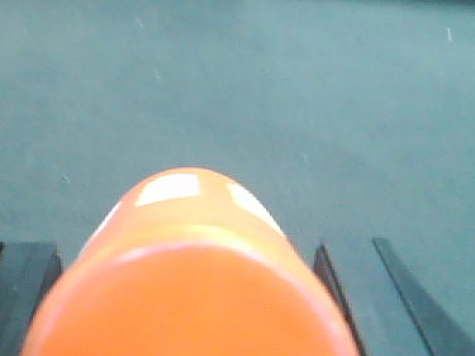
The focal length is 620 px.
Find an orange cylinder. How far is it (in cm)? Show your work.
Location: (189, 321)
Edges: (43, 301), (332, 301)
Span in pixels = 332 - 43 = 289 px
Physical span ≈ 3.9 cm
Depth = focal length · physical span / span in pixels = 620 · 3.9 / 289 = 8.4 cm
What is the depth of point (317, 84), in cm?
64.8
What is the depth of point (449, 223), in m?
0.493
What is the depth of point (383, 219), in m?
0.487
